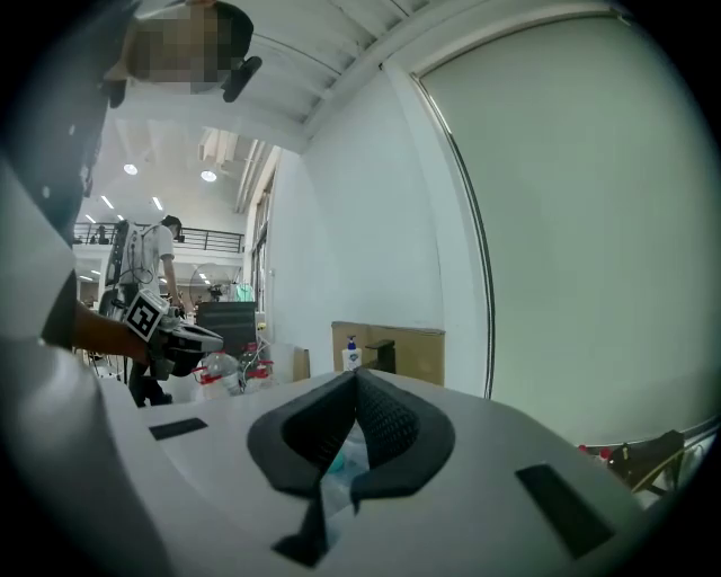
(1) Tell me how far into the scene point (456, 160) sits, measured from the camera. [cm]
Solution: Point (456, 160) is at a depth of 56.6 cm.
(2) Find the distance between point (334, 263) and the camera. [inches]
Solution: The camera is separated from point (334, 263) by 38.3 in.
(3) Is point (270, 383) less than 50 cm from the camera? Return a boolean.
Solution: false
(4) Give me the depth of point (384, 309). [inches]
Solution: Along the camera's viewing axis, point (384, 309) is 27.0 in out.
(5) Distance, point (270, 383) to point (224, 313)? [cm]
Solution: As the crow flies, point (270, 383) to point (224, 313) is 75.3 cm.
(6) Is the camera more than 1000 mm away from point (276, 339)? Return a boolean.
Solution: true
